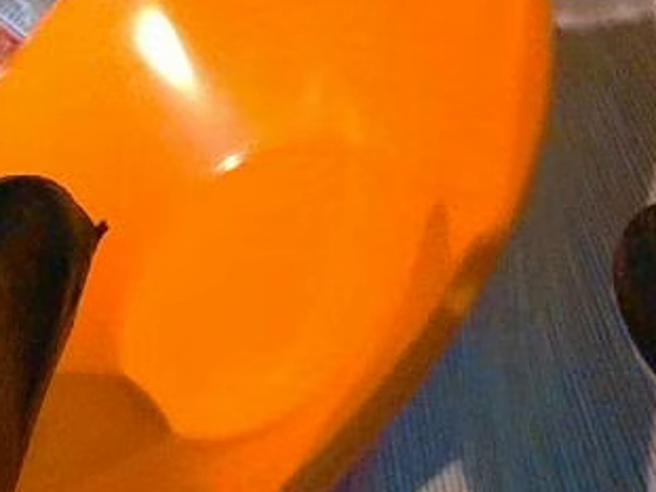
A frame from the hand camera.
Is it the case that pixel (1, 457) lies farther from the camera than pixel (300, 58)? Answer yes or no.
no

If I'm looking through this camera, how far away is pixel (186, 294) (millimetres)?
229 millimeters

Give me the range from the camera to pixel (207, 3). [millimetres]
239 millimeters

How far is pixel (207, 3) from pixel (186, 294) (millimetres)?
83 millimeters

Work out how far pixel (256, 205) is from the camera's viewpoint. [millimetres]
233 millimeters

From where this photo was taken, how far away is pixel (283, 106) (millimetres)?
241 millimeters

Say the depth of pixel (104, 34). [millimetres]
250 millimeters

